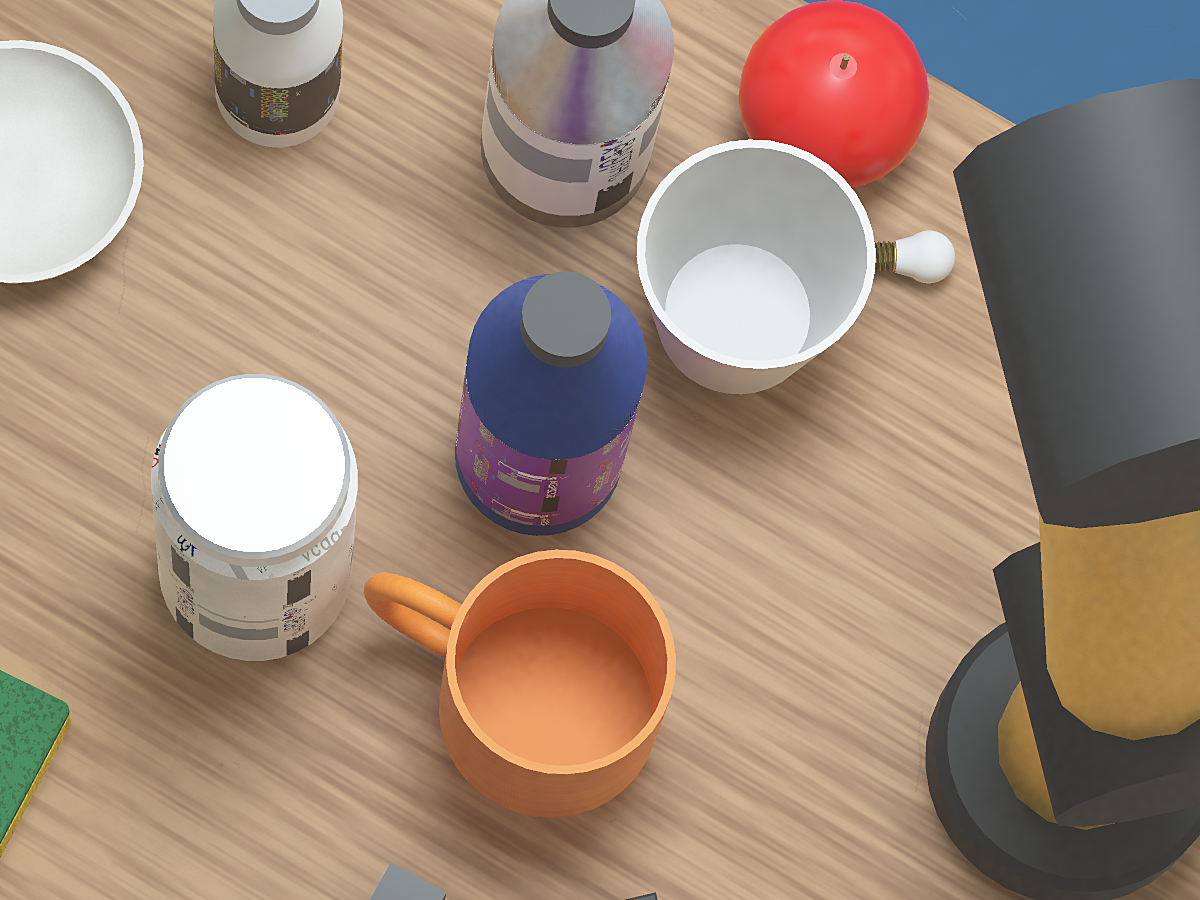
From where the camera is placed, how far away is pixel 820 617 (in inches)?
73.17

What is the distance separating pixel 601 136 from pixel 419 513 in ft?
0.542

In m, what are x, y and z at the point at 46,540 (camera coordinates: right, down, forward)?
(-0.203, 0.033, 1.848)

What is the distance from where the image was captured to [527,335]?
169.3cm

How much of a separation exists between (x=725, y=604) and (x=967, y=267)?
161 millimetres

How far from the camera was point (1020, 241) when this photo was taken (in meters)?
1.210

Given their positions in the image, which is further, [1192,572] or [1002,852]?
[1002,852]

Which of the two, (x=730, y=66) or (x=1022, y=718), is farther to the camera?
(x=730, y=66)

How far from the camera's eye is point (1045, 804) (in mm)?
1791

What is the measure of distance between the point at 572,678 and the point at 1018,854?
175mm

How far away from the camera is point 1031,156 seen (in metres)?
1.208

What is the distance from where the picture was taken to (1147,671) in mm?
1536

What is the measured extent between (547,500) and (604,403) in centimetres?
8.9

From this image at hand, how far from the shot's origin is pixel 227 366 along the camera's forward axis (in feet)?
6.133

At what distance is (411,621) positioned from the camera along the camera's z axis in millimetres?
1821

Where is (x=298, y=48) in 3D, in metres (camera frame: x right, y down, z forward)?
(-0.108, -0.144, 1.808)

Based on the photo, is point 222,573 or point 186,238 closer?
point 222,573
